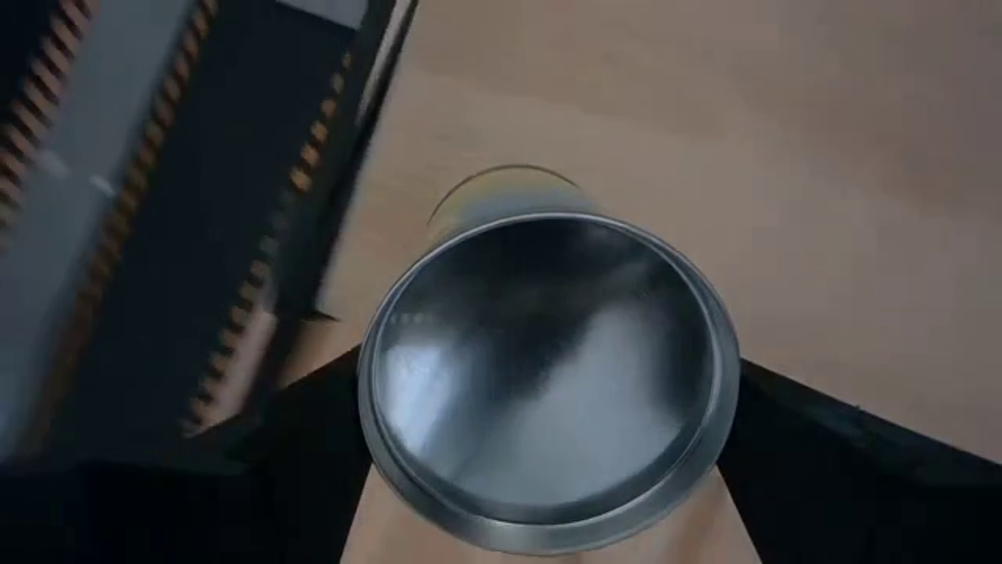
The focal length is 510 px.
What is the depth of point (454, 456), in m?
0.095
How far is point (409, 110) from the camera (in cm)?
22.0
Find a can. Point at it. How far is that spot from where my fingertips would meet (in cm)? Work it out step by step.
Where the fingertips would meet: at (551, 376), depth ~ 11.0 cm
Can: at (548, 384), depth ~ 9.5 cm
Ahead = object depth - fingertip depth = 9.5 - 11.0 = -1.5 cm
Right of the fingertips ~ -0.2 cm
Down from the fingertips ~ -0.1 cm
Distance = sqrt(ahead**2 + right**2 + down**2) = sqrt((-1.5)**2 + (-0.2)**2 + (-0.1)**2) = 1.5 cm
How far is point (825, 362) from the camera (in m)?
0.193
